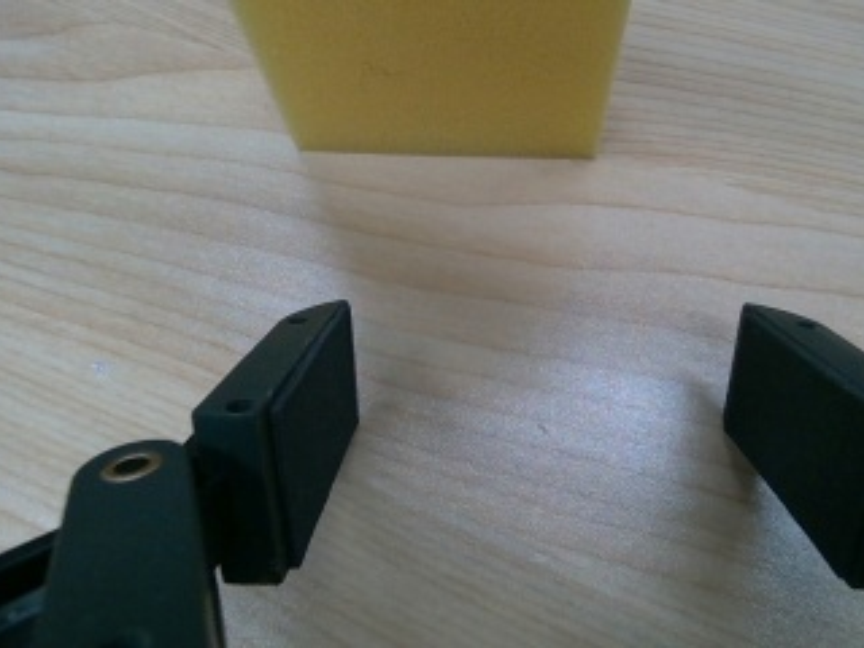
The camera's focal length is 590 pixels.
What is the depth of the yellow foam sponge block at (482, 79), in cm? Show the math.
Real size ~ 6.7 cm
Edges: (268, 79), (611, 79)
Apparent size = 611 - 268 = 343 px
Distance from the camera = focal length * real size / apparent size = 590 * 6.7 / 343 = 11.5 cm
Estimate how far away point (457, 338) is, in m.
0.113
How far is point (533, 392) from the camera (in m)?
0.108
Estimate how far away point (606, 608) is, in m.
0.091
